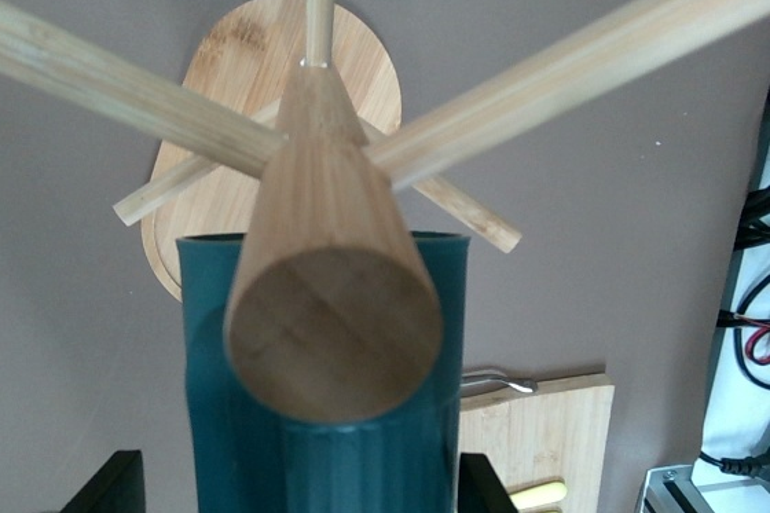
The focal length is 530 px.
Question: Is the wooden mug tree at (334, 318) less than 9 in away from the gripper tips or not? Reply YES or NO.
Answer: YES

